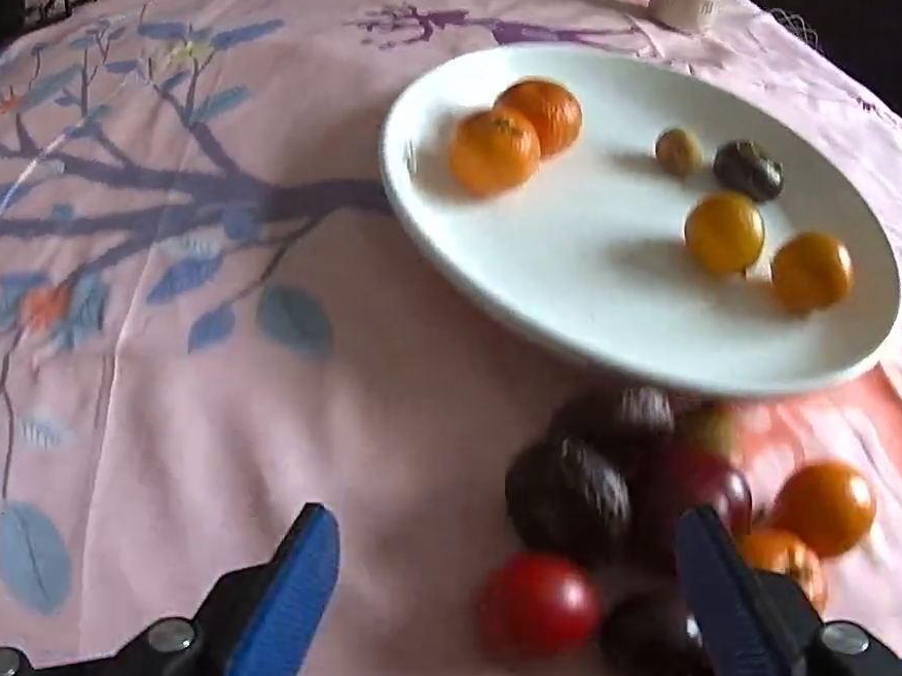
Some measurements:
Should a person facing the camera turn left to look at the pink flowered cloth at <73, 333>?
no
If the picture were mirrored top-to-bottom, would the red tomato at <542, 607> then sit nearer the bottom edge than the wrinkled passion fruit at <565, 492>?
no
